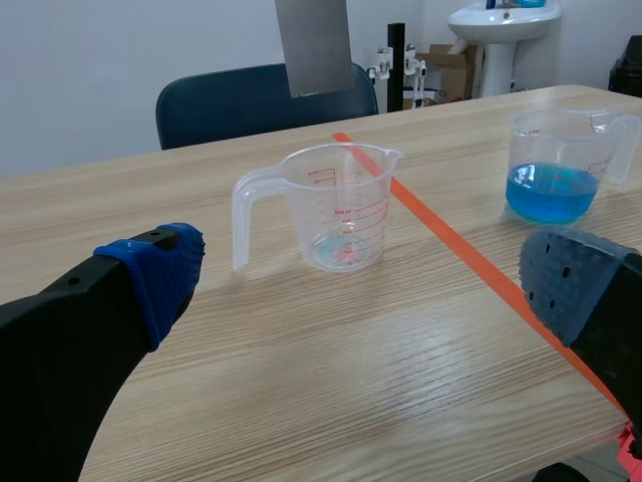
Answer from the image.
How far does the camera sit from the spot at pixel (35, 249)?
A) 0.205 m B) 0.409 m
B) 0.409 m
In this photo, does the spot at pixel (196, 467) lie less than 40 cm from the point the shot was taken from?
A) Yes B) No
A) Yes
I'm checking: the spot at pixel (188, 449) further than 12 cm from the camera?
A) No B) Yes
B) Yes
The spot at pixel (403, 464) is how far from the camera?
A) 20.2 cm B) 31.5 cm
A) 20.2 cm
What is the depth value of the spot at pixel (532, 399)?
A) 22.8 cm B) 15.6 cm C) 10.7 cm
A) 22.8 cm
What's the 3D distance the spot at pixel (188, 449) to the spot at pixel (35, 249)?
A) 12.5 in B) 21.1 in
A) 12.5 in
